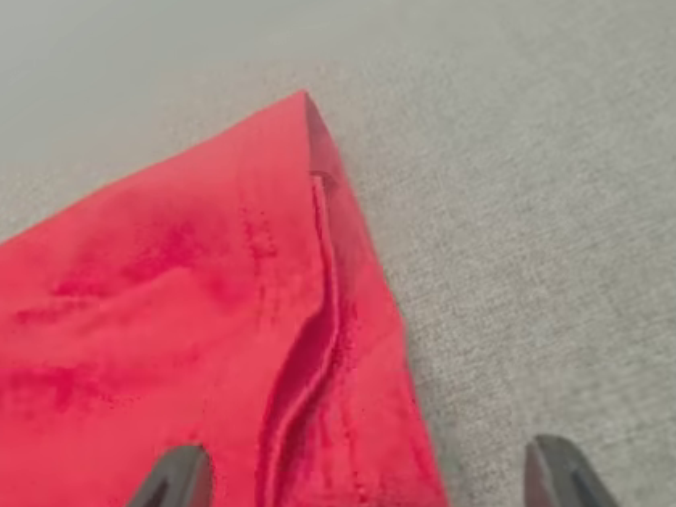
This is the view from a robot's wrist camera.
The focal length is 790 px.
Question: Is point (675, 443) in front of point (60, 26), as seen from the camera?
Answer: yes

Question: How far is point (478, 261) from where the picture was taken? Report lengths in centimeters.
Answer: about 16.9 cm

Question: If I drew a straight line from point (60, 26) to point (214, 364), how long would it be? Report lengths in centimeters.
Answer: about 55.4 cm

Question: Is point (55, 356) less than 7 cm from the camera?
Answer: no

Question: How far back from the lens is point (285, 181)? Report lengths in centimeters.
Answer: about 19.0 cm

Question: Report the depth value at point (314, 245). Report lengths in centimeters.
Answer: about 17.5 cm

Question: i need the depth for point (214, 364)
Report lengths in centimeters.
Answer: about 16.5 cm

